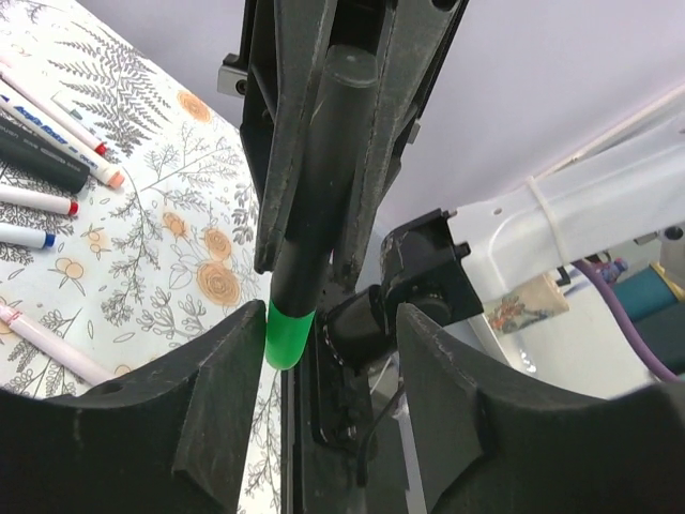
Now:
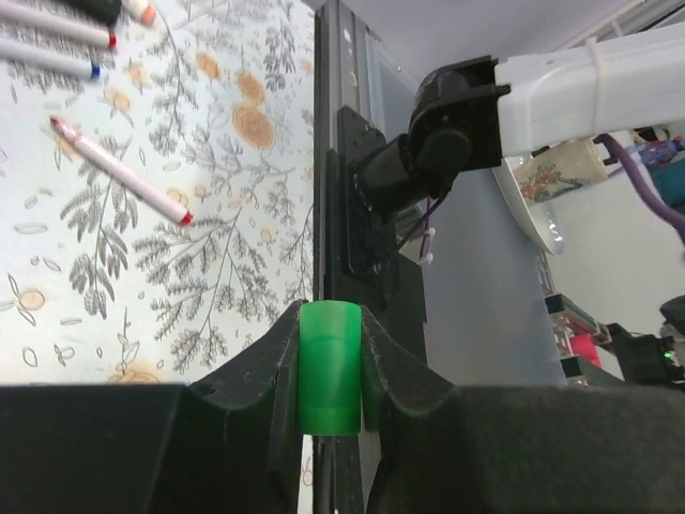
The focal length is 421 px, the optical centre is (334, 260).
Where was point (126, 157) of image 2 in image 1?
[71, 332]
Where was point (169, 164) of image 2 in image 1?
[121, 334]
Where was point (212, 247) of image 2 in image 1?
hidden
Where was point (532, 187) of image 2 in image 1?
[499, 319]
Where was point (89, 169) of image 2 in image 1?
[23, 351]
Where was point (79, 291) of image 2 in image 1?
out of view
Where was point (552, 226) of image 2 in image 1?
[524, 356]
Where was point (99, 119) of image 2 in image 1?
[45, 291]
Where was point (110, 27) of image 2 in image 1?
[74, 193]
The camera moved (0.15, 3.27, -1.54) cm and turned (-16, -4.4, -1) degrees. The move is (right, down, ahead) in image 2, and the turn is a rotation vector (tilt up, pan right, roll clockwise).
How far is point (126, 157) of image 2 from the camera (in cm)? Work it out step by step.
Same point in image 1: (71, 332)
Lens distortion: small
With the camera's turn undone = (71, 332) rotated by (16, 4.4, 1) degrees = (115, 209)
Shift in y = 209 - 157 = 52 px
Pixels from centre = 209 - 260 = -51 px
Depth = (focal length * move down - pixels from centre * move ahead) / shift = (421 * 3.27 - (-51) * (-1.54)) / 52 = (1376.67 - 78.54) / 52 = 1298.13 / 52 = 25.0 cm
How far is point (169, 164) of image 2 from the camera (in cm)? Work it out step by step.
Same point in image 1: (121, 334)
Lens distortion: small
With the camera's turn undone = (121, 334) rotated by (16, 4.4, 1) degrees = (162, 212)
Shift in y = 212 - 164 = 48 px
Pixels from centre = 212 - 260 = -48 px
Depth = (focal length * move down - pixels from centre * move ahead) / shift = (421 * 3.27 - (-48) * (-1.54)) / 48 = (1376.67 - 73.92) / 48 = 1302.75 / 48 = 27.1 cm
